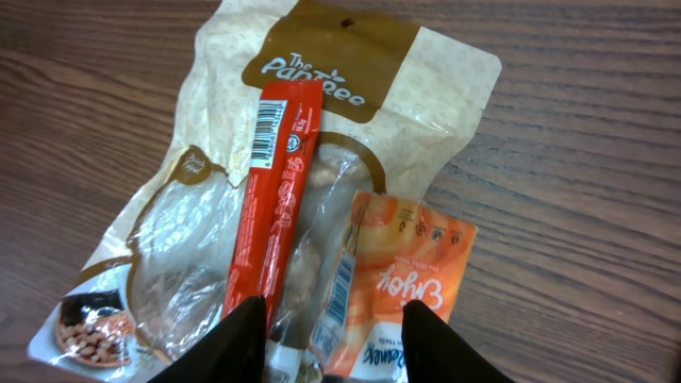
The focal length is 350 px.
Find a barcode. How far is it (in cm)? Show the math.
Pixel: (272, 106)
Edge pixels: (263, 167), (273, 100)
Apparent size = sqrt((273 - 263)^2 + (167 - 100)^2) = 68 px
Physical size ≈ 3.1 cm
Depth = focal length * physical size / apparent size = 350 * 3.1 / 68 = 16.0 cm
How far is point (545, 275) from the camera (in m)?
0.160
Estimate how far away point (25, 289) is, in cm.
21.4
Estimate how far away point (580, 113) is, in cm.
16.2
